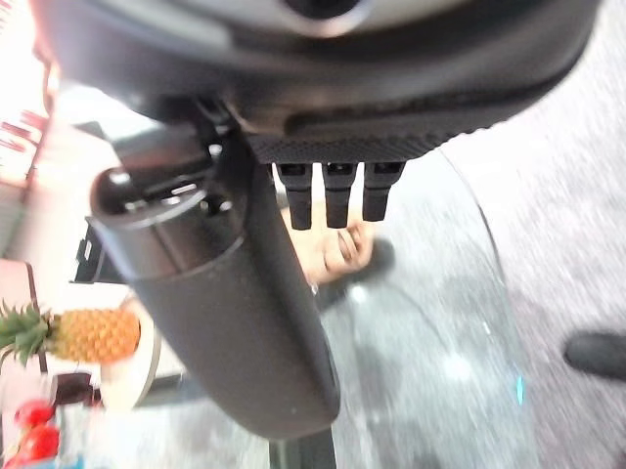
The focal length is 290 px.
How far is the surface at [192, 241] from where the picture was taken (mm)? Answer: roughly 60 millimetres
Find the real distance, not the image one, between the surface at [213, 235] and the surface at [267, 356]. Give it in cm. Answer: roughly 4.1 centimetres
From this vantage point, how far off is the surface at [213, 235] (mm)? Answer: roughly 62 millimetres
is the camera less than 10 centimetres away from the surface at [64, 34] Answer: yes
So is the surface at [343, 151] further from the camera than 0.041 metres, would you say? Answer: yes
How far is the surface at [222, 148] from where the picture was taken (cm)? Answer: roughly 6.2 centimetres
